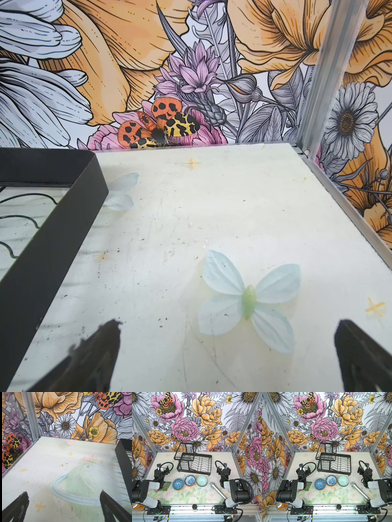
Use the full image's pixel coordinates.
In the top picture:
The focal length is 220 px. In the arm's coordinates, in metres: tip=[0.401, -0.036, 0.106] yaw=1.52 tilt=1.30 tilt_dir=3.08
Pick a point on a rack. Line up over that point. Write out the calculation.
Rack: pixel (32, 258)
Going straight down, the gripper lands at: (220, 389)
Error right in the image: about -0.139 m
Error up in the image: about 0.061 m
Image right, in the arm's axes = (cos(yaw), sin(yaw)) = (cos(1.52), sin(1.52)) = (0.051, 0.999)
Image up, in the arm's axes = (-sin(yaw), cos(yaw)) = (-0.999, 0.051)
Move = error right * image right + error up * image up = -0.139 * (0.051, 0.999) + 0.061 * (-0.999, 0.051) = (-0.068, -0.136) m
Target = tip + move = (0.401, -0.036) + (-0.068, -0.136) = (0.333, -0.172) m
Distance to move = sqrt((-0.068)^2 + (-0.136)^2) = 0.152 m
Lined up to begin with (within 0.02 m)? 0.152 >= 0.02, so no
